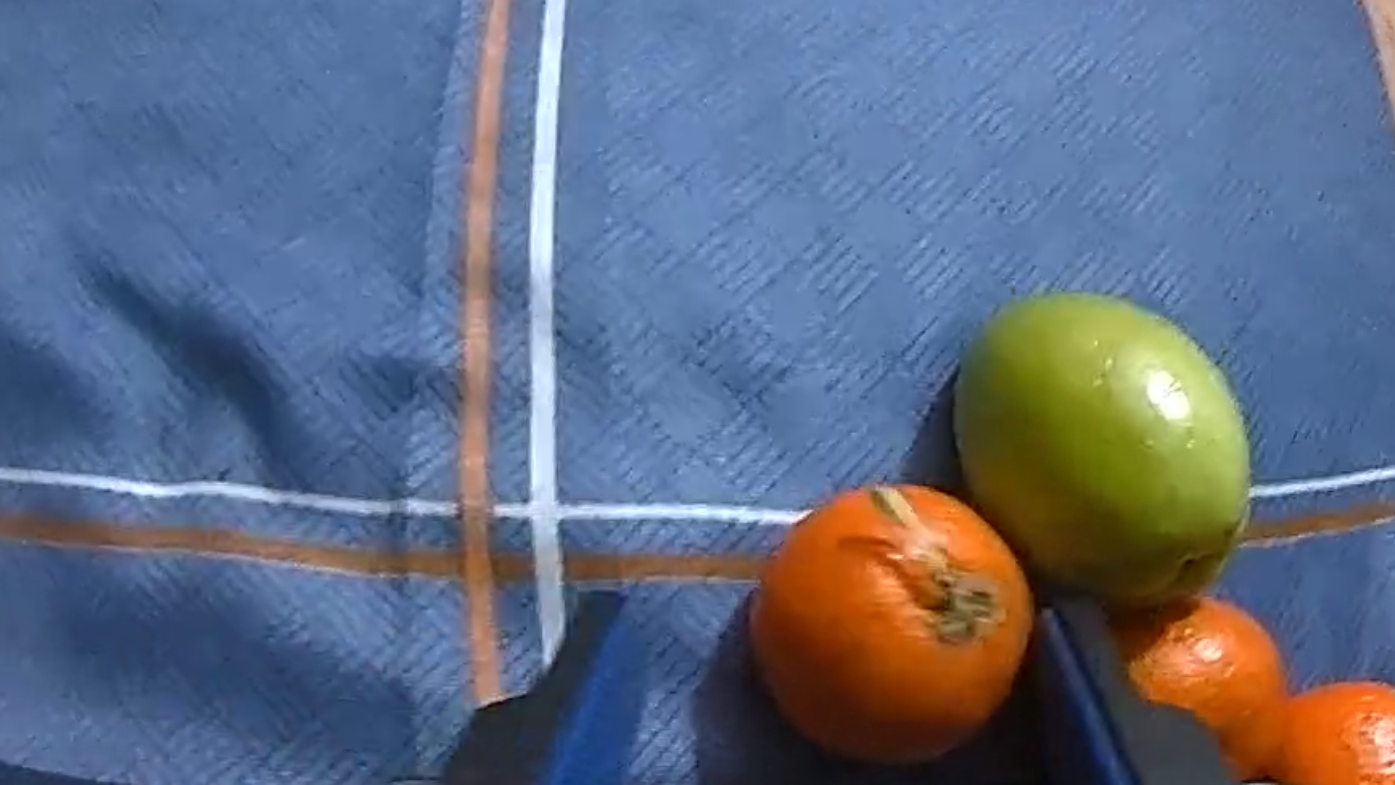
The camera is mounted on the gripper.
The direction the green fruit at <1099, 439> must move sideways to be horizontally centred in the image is left.
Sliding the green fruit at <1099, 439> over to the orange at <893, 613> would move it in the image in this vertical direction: down.
